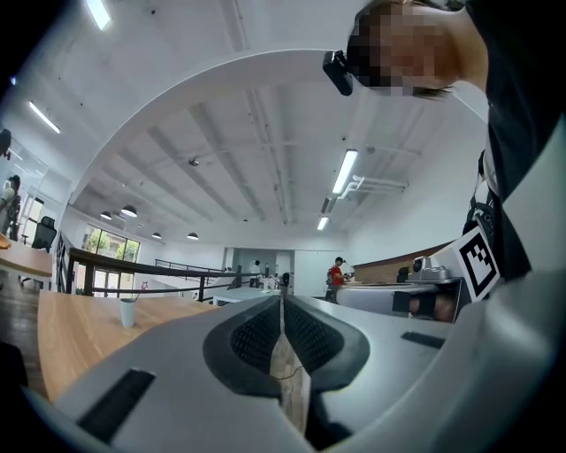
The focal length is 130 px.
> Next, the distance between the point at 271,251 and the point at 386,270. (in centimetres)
approximately 499.3 centimetres
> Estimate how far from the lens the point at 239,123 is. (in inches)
approximately 88.6 inches
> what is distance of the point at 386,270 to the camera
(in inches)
approximately 133.1 inches
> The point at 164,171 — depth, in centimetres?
approximately 342.3 centimetres
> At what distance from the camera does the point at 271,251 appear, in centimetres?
approximately 672.4 centimetres
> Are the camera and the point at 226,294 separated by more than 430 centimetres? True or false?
false
